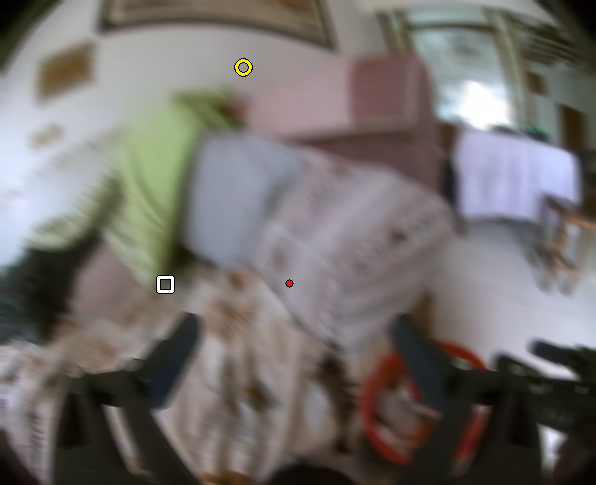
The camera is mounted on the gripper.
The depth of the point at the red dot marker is 0.44 m.
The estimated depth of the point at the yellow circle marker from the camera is 1.04 m.
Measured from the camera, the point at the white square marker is 0.61 m away.
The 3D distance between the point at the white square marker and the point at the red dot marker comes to 0.43 m.
